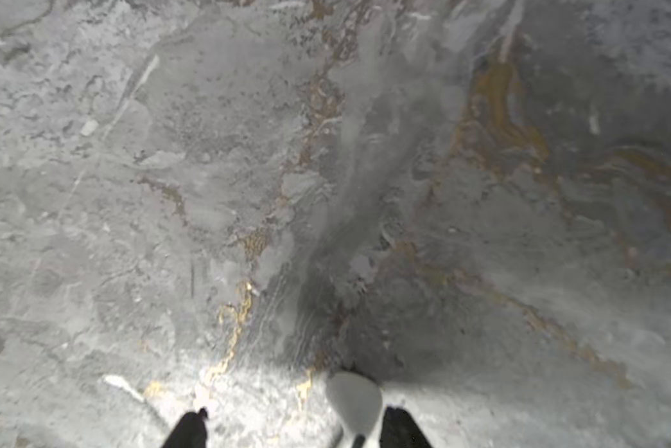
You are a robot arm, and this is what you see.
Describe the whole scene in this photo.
The camera looks at a grey, marble-like surface with white streaks and gold-brown veins. A small, smooth white object with a rounded head sits near the bottom, with two dark gripper tips at the bottom edge on either side of it. The lighting is uneven, with bright patches toward the bottom and a darker shaded band through the middle.
can u tell if the white stemmed earbud at (353, 402) is left or right of gripper
Reply in plain English.
Right, that's it.
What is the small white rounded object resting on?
A grey marble-patterned surface
